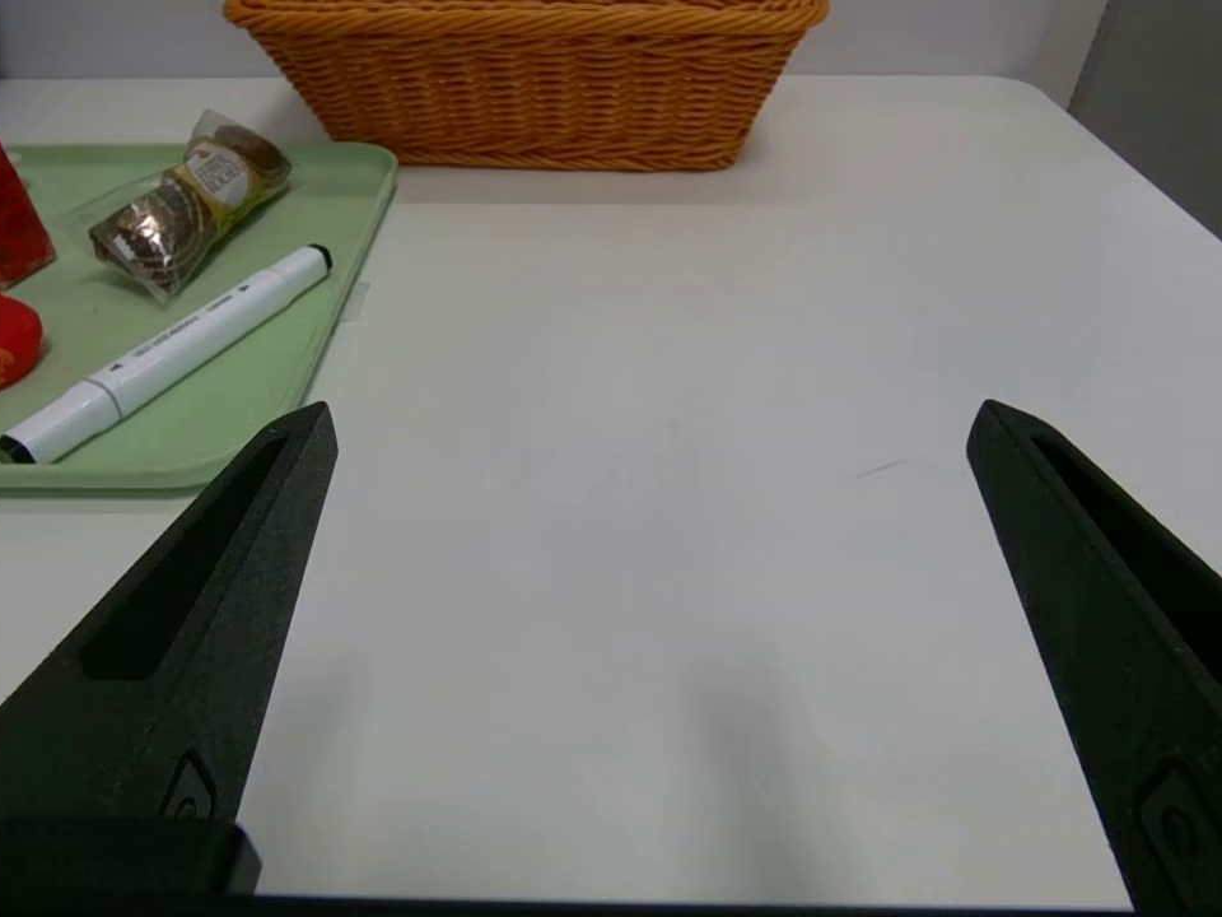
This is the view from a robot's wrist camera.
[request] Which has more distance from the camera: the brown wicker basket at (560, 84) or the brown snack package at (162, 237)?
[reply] brown wicker basket
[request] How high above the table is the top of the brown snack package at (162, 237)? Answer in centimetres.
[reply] 3.7
